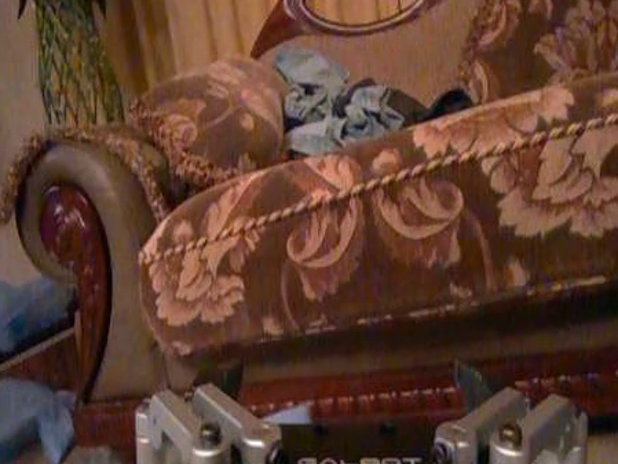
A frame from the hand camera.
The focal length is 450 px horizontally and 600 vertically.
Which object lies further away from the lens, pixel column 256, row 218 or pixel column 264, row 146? Pixel column 264, row 146.
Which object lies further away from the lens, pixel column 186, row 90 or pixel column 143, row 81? Pixel column 143, row 81.
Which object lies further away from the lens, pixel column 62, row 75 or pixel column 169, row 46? Pixel column 169, row 46.
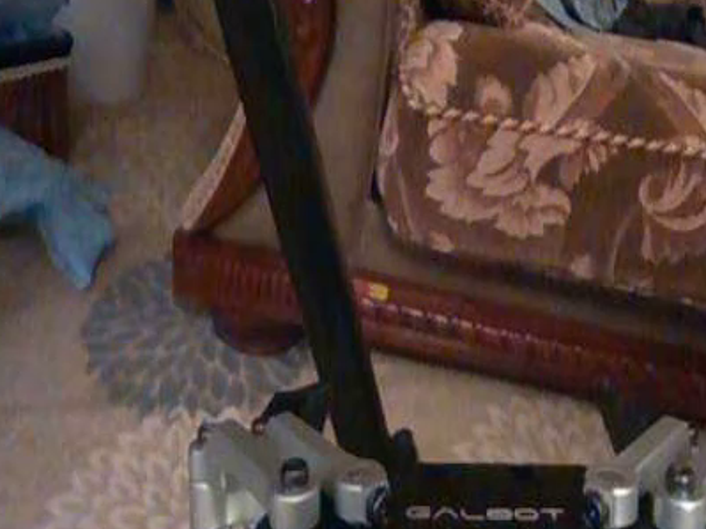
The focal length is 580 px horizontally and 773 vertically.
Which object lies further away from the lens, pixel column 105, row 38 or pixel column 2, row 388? Pixel column 105, row 38.
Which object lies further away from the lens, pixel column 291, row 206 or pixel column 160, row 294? Pixel column 160, row 294.
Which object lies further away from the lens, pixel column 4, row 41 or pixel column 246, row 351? Pixel column 4, row 41.
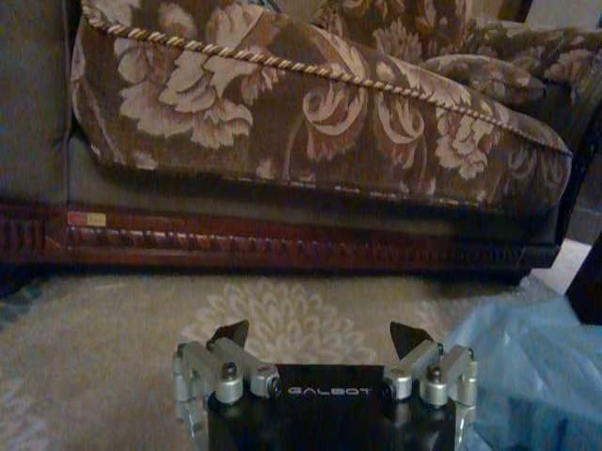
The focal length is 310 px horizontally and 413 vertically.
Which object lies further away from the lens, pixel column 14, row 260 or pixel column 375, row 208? Pixel column 375, row 208.
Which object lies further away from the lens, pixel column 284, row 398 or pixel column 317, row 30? Pixel column 317, row 30.
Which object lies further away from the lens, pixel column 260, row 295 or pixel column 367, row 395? Pixel column 260, row 295.
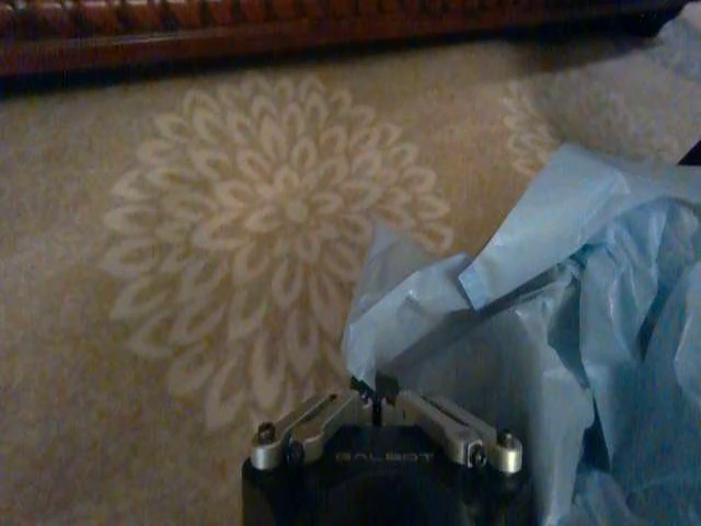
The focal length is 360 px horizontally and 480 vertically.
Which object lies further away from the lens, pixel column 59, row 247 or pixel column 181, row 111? Pixel column 181, row 111.
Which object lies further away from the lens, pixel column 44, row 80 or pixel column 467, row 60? Pixel column 467, row 60.
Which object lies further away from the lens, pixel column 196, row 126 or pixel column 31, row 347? Pixel column 196, row 126.
